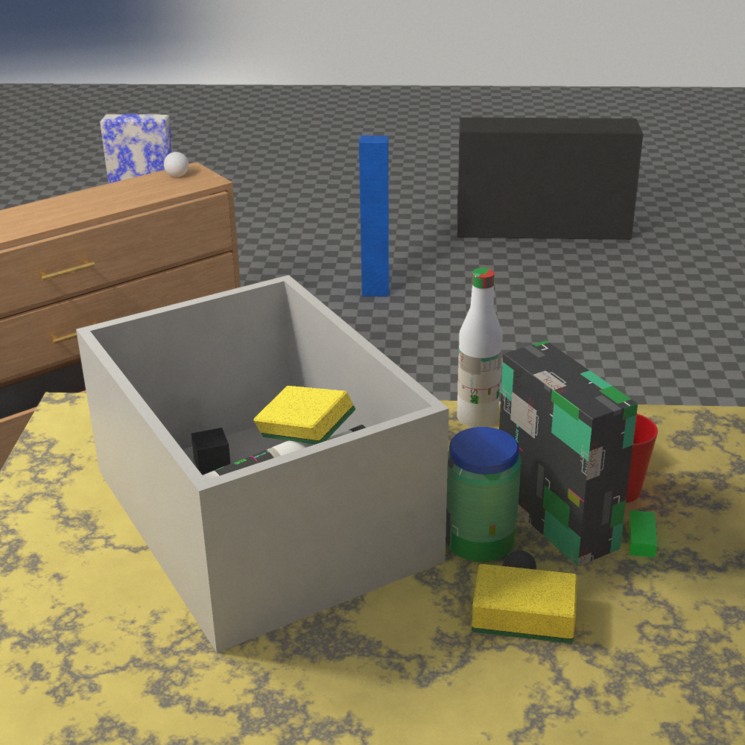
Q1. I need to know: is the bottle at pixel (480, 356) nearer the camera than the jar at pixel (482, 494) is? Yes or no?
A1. no

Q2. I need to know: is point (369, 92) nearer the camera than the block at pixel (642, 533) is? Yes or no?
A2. no

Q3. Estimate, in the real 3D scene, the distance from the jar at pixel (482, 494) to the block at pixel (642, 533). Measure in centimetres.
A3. approximately 22 cm

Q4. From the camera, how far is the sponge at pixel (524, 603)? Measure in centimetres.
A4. approximately 127 cm

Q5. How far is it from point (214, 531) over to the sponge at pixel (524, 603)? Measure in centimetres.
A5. approximately 35 cm

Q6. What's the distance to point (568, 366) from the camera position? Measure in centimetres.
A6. approximately 138 cm

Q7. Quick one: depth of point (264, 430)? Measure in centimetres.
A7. approximately 139 cm

